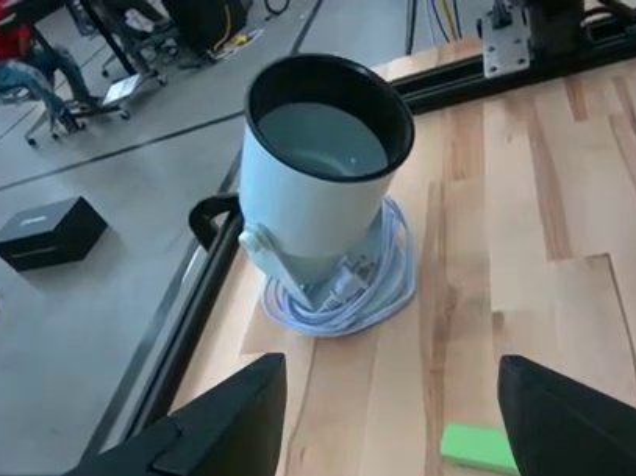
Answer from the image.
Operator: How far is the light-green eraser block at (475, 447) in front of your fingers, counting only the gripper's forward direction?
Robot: The light-green eraser block at (475, 447) is 16.1 cm ahead.
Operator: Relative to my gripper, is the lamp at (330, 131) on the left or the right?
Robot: Left!
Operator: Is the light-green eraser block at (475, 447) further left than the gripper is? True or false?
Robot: false
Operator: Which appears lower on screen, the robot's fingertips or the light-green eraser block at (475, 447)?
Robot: The light-green eraser block at (475, 447) is lower in the image.
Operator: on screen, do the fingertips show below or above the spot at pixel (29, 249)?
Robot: The fingertips appear below the spot at pixel (29, 249) in the shot.
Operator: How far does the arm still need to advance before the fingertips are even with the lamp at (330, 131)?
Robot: Around 31.4 cm to go.
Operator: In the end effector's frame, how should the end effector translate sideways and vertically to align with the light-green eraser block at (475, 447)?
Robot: The alignment correction needed for the light-green eraser block at (475, 447) in the gripper frame is 6.8 cm right and 14.3 cm down.
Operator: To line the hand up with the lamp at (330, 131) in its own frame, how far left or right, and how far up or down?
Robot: To center the lamp at (330, 131) on the tool axis, the gripper moves 2.4 cm left and 3.4 cm up.
